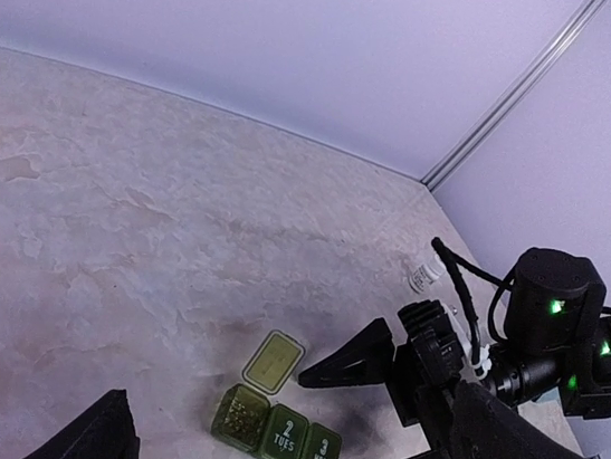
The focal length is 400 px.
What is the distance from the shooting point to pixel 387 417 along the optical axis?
12.79 inches

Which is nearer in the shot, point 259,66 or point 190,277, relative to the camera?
point 190,277

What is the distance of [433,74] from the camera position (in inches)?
26.05

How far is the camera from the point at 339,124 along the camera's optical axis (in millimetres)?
676

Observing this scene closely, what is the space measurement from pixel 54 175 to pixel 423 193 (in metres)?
0.706

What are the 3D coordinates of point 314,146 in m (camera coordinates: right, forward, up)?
(0.015, 0.621, 0.132)

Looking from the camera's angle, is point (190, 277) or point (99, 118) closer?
point (190, 277)

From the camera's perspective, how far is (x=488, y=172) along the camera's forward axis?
0.826m

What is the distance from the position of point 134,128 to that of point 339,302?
0.914 ft

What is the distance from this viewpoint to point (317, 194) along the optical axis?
1.713ft

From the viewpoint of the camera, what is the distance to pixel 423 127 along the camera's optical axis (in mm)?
769

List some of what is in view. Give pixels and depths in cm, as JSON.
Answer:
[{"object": "small white bottle", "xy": [421, 275], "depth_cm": 50.1}]

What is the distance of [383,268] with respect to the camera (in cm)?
49.8

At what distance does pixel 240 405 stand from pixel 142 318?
8.9cm

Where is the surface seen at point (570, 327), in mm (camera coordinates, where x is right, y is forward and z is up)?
(191, 235, -72)

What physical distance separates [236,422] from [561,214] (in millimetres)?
746

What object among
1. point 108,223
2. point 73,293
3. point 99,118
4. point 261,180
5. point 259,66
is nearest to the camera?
point 73,293

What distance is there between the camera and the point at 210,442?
22.0 cm
